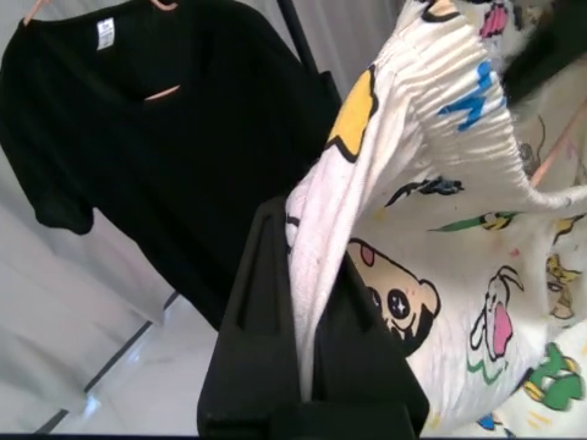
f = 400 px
* **3D dist the point at column 142, row 76 to the point at column 84, row 138:** 12.1 centimeters.
* **camera-to-point at column 254, row 169 distance:** 47.9 centimeters.
* **excess range of the point at column 0, row 237 relative to the point at column 142, row 76:** 67.3 centimeters.
